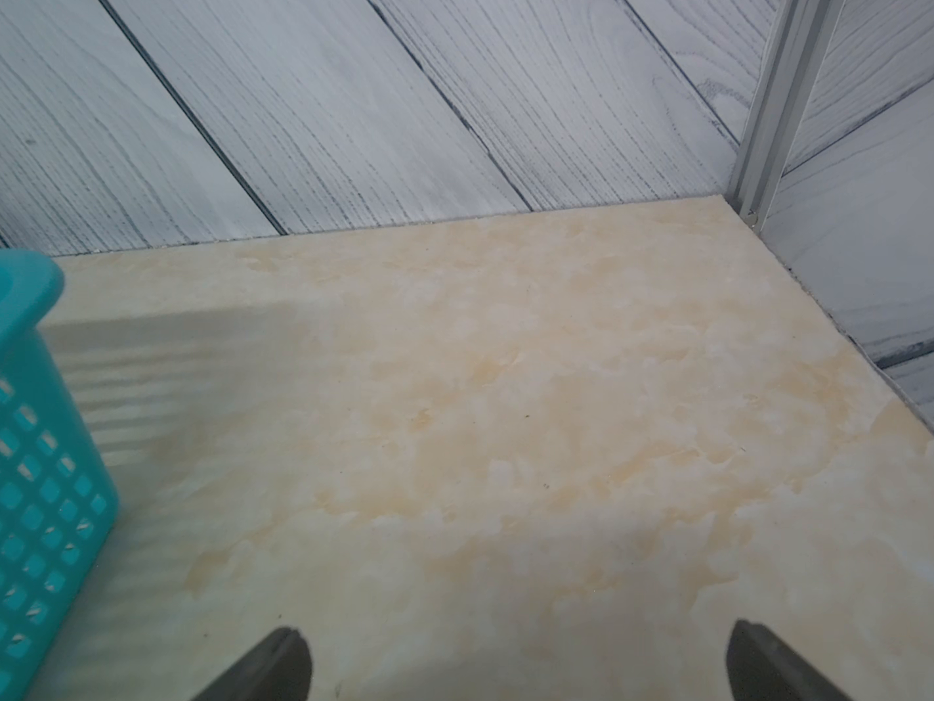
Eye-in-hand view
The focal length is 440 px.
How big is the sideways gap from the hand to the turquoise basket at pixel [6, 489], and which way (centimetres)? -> left: 17.2 cm
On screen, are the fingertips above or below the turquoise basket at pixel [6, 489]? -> below
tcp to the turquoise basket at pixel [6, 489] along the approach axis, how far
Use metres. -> 0.051 m
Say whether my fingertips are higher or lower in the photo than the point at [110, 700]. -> higher
